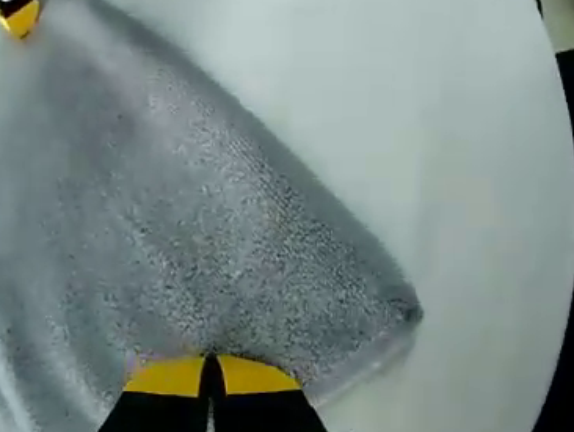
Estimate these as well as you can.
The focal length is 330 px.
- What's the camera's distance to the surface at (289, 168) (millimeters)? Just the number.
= 135
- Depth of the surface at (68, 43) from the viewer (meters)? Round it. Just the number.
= 0.16
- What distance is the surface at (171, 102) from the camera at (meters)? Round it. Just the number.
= 0.14
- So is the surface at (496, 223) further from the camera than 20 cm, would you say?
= No.
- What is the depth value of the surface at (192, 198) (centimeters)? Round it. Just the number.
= 13
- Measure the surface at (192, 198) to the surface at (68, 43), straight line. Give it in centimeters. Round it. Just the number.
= 14
